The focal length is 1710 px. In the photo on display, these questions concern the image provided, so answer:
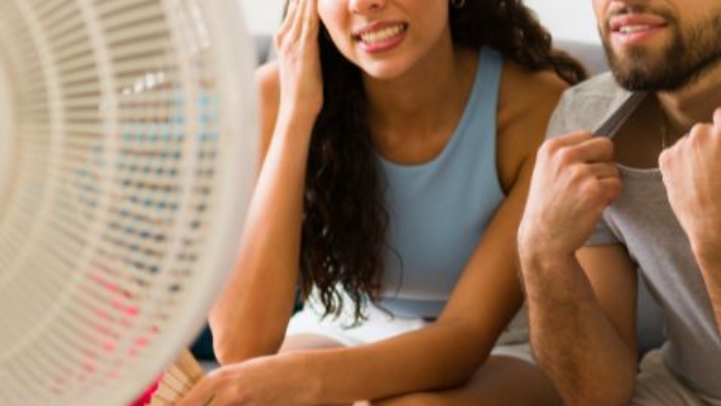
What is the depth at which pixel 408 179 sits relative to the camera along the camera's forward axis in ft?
7.03

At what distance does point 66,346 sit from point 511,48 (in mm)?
1365

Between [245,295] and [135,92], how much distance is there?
1.19 metres

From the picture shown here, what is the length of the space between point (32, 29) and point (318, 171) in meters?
1.27

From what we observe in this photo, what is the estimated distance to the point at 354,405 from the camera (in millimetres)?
1944

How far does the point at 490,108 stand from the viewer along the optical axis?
7.05 ft

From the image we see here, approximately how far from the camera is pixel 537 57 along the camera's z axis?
2.21 metres

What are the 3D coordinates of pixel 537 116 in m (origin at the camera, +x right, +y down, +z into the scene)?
(0.22, -0.11, 2.15)

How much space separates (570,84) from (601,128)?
1.03 feet

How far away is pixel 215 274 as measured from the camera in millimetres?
866

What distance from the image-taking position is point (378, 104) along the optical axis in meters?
2.19

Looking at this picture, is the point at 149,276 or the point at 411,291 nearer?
the point at 149,276

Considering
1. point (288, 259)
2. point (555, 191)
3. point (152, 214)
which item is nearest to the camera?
point (152, 214)

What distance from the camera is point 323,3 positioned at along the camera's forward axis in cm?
209

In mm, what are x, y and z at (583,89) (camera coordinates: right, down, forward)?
(258, -132, 1963)

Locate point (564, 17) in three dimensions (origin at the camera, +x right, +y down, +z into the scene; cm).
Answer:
(34, -31, 283)

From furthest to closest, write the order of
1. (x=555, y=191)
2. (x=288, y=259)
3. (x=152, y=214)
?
(x=288, y=259) → (x=555, y=191) → (x=152, y=214)

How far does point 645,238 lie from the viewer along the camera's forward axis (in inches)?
73.1

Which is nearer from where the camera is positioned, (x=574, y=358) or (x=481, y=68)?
(x=574, y=358)

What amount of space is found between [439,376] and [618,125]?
0.35m

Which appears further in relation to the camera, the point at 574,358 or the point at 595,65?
the point at 595,65

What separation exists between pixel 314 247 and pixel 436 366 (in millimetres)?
324

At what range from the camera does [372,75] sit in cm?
212
